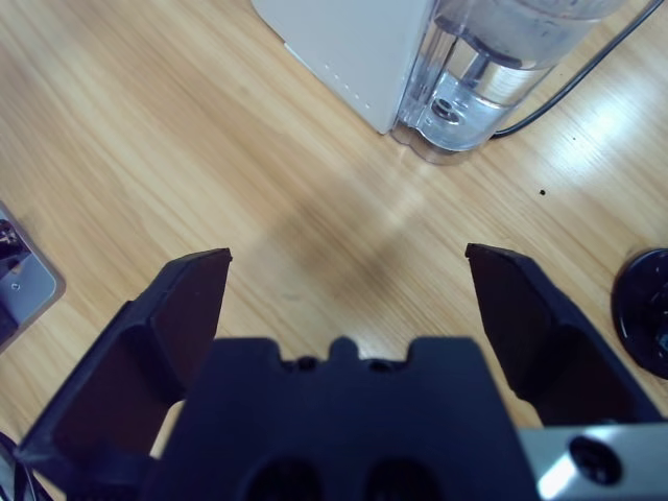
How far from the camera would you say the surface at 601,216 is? 269 mm
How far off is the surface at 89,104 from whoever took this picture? 260 mm
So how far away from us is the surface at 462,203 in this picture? 264 mm
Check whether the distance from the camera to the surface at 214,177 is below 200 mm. no
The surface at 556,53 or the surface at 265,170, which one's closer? the surface at 556,53
